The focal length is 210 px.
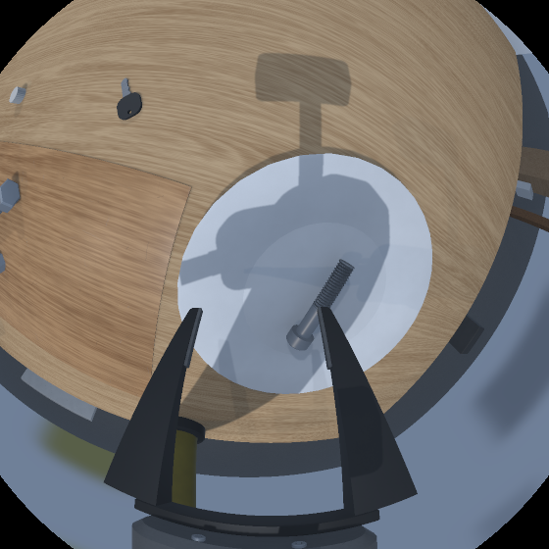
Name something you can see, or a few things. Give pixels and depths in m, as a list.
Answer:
- plate (290, 261): 0.178 m
- key (128, 102): 0.100 m
- bolt (324, 299): 0.179 m

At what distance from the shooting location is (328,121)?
0.136 meters

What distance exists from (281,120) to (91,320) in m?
0.277

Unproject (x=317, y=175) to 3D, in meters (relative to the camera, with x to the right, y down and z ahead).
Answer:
(0.031, -0.071, 0.139)

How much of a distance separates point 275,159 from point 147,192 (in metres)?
0.104

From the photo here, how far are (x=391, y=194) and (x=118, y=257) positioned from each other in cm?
24.5

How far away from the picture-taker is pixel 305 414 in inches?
11.99

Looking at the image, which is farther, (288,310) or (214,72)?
(288,310)

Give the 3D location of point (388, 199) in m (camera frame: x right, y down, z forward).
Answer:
(0.097, -0.064, 0.155)

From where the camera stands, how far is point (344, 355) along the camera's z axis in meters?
0.106

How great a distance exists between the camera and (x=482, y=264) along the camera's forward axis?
235 millimetres

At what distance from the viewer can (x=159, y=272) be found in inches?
6.56

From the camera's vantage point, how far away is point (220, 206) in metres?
0.136

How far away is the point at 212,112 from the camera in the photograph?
0.122 m

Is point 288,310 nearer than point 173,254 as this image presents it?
No

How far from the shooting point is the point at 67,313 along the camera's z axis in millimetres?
165

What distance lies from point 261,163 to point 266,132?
0.025 m

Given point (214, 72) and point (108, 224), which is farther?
point (108, 224)
